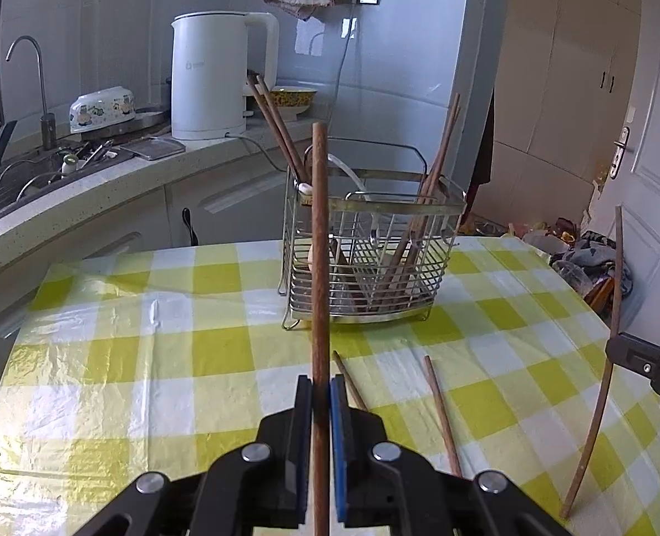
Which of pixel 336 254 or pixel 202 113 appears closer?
pixel 336 254

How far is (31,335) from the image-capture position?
0.272 m

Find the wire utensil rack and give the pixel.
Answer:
(373, 265)

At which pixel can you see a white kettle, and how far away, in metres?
(212,77), 0.519 metres

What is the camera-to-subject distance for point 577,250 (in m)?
1.230

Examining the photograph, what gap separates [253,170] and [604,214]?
172.2 centimetres

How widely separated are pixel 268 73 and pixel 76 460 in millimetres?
652

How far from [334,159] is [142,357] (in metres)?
0.259

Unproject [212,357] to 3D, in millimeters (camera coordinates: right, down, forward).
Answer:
(-109, 82, 295)

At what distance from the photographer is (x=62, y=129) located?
2.177ft

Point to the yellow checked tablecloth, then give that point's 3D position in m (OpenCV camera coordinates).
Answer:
(168, 360), at (-0.151, 0.083, 0.285)

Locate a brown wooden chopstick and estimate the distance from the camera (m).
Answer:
(319, 249), 0.122 m

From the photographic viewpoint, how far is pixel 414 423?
10.33 inches

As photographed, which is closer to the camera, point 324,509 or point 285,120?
point 324,509

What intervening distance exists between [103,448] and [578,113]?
2.684 metres

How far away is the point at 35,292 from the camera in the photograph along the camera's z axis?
1.175 feet

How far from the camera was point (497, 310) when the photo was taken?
409mm

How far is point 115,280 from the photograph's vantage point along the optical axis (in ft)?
1.179

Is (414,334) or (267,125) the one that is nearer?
(414,334)

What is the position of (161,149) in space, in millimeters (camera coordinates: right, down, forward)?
(-280, -206, 505)

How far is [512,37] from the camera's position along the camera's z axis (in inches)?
66.89
